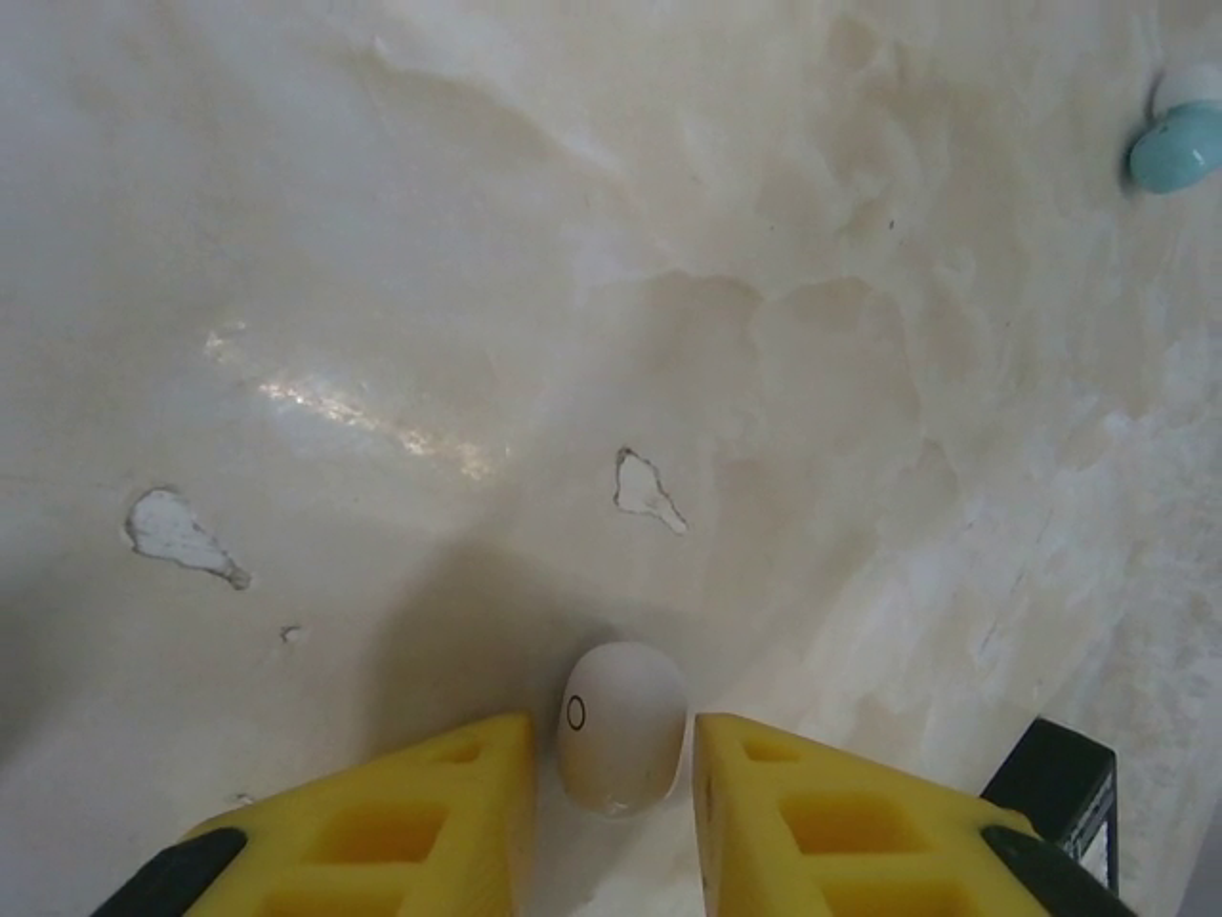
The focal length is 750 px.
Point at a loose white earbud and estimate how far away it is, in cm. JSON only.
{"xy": [621, 723], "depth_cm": 8.8}
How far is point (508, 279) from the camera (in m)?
0.08
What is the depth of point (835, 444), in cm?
11.8
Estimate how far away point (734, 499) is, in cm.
10.7
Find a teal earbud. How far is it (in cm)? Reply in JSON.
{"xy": [1175, 146], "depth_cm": 14.9}
